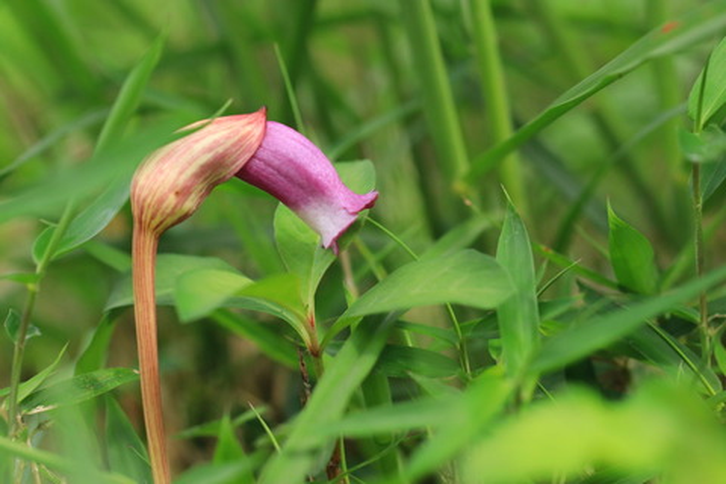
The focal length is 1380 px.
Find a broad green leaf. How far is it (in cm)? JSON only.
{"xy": [522, 298], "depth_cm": 21.9}
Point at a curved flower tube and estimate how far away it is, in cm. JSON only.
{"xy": [304, 182], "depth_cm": 24.2}
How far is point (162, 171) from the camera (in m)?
0.233
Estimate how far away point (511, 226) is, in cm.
23.5
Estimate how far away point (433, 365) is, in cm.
24.1
